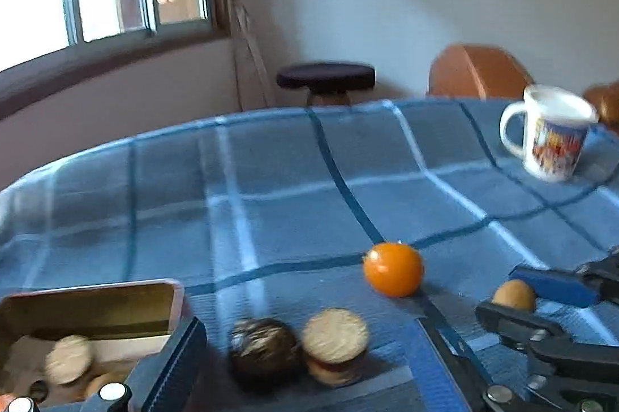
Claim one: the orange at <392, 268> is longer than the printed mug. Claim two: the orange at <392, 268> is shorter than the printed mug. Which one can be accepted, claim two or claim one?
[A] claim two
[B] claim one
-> A
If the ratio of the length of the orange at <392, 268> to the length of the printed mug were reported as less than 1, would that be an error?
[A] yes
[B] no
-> B
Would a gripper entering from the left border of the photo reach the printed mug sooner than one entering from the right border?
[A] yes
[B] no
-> B
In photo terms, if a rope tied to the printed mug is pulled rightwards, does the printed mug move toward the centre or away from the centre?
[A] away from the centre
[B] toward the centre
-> A
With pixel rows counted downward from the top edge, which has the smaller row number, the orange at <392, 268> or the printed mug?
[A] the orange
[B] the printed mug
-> B
